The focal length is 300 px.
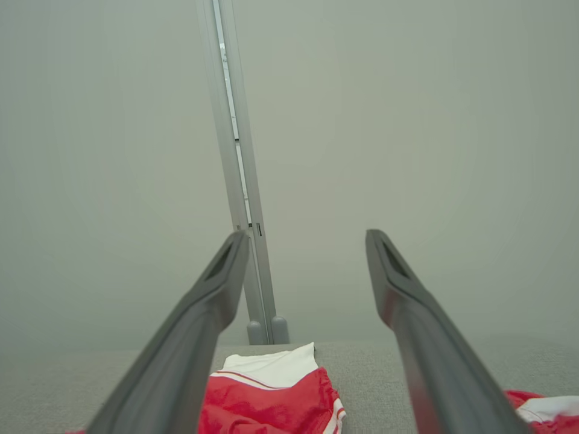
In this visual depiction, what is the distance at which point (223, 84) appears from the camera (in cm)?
66.2

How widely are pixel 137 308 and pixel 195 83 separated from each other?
601 mm

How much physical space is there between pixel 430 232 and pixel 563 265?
32.4 centimetres

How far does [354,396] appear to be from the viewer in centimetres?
34.1

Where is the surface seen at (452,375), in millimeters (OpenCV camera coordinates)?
(34, 33, 60)

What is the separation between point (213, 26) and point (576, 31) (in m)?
0.756

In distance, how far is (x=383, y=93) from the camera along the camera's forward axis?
2.074 ft

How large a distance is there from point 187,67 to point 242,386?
642 millimetres

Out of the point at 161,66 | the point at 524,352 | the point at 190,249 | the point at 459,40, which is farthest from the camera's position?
the point at 190,249

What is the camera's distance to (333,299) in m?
0.758

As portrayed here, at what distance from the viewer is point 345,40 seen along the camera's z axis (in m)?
0.617

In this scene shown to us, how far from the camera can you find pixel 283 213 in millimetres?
720

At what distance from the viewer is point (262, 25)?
628mm

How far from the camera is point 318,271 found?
2.445 ft

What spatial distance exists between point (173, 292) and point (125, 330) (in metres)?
0.197

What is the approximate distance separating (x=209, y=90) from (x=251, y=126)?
123mm

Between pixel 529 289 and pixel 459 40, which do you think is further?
pixel 529 289

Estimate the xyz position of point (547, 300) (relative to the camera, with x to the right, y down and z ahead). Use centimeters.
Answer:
(62.6, 20.3, 69.0)

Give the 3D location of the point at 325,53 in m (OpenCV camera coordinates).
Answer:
(0.076, -0.350, 0.627)

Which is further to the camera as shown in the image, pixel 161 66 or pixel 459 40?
pixel 161 66

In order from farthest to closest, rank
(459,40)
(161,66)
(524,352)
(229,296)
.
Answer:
(161,66) → (459,40) → (524,352) → (229,296)

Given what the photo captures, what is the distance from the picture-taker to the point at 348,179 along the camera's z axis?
68.3 cm

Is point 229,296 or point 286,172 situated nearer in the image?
point 229,296
